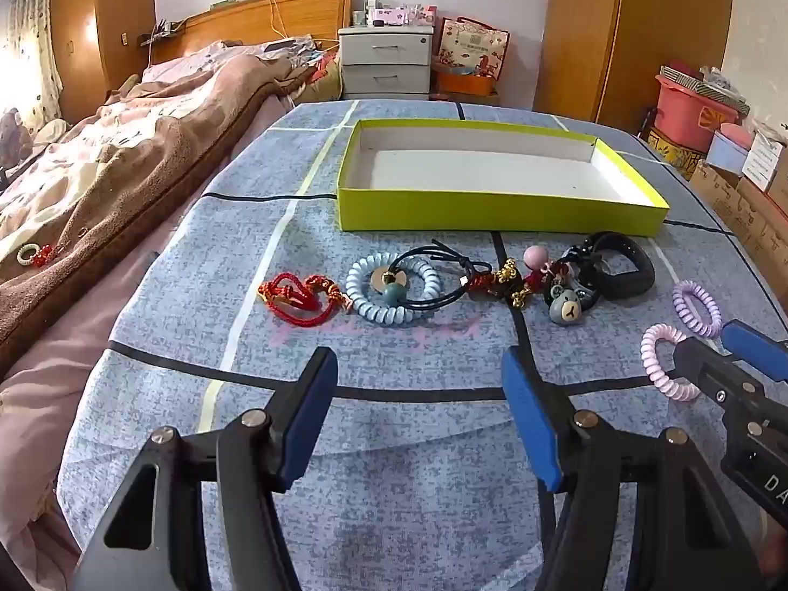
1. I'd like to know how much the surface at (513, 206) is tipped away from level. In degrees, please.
89°
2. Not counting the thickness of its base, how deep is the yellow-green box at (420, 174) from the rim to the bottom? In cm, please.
3.1 cm
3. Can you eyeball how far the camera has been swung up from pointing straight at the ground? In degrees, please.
41°
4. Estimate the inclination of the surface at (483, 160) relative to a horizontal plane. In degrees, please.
1°
